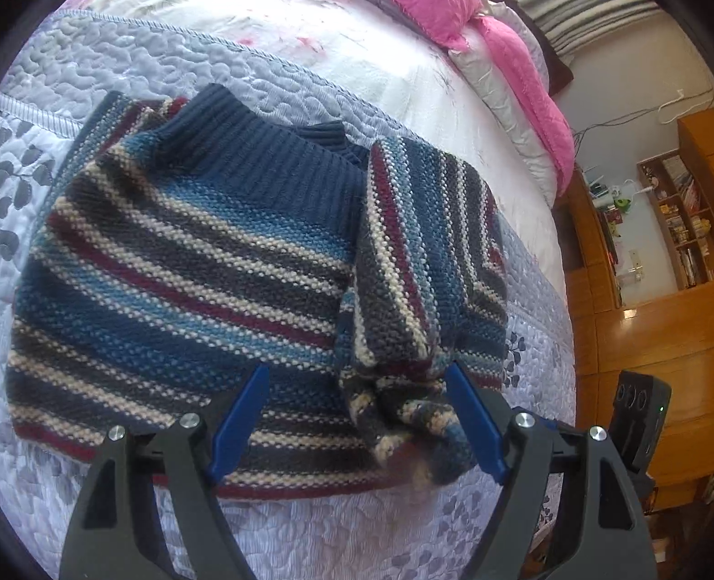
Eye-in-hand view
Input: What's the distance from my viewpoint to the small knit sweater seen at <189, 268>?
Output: From the lens, the small knit sweater seen at <189, 268> is about 139 millimetres away.
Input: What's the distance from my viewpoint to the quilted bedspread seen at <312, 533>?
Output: From the lens, the quilted bedspread seen at <312, 533> is about 138 millimetres away.
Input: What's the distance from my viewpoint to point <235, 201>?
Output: From the lens, point <235, 201> is about 159 millimetres away.
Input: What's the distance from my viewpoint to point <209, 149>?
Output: From the lens, point <209, 149> is about 151 millimetres away.
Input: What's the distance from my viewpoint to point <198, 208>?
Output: From the lens, point <198, 208> is about 145 millimetres away.
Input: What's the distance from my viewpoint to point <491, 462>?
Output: From the lens, point <491, 462> is about 66 millimetres away.
